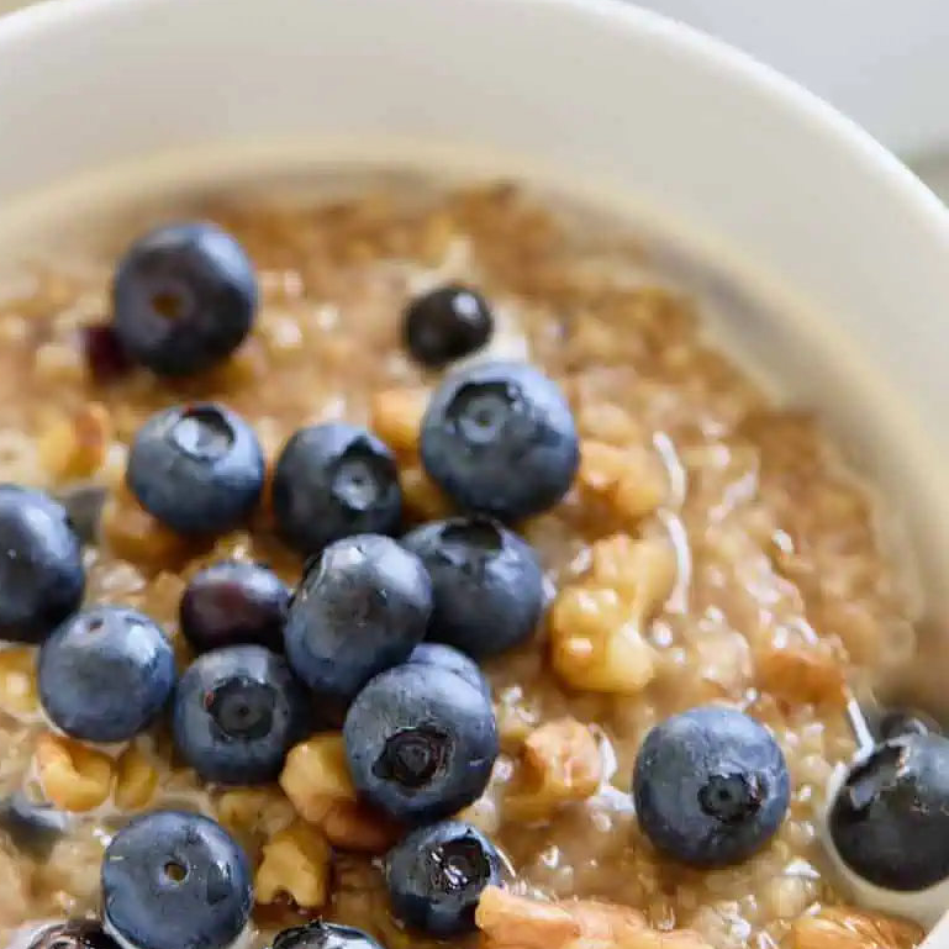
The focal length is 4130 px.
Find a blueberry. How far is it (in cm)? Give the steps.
Position in the image: (357, 615)
Endpoints: (304, 684), (404, 548)
Apparent size = √((404 − 304)² + (684 − 548)²) = 169 px
Real size ≈ 1.5 cm
Depth = focal length × real size / apparent size = 4130 × 1.5 / 169 = 36.7 cm
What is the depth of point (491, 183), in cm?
42.8
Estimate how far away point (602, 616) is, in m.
0.382
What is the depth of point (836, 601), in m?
0.393
